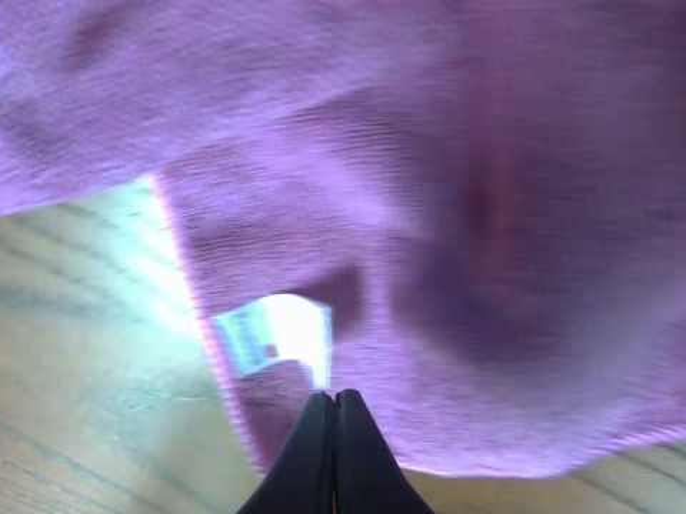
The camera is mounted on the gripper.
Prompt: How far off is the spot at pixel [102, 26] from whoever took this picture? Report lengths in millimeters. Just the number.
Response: 101

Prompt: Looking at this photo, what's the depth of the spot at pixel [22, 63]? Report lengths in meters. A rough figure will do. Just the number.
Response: 0.10

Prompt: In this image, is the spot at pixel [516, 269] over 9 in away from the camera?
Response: no

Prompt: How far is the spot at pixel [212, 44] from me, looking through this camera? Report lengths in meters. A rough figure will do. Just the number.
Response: 0.10

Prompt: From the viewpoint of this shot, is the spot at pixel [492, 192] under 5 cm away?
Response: no

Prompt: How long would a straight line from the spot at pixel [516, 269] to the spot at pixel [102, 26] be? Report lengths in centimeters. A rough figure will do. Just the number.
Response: 11

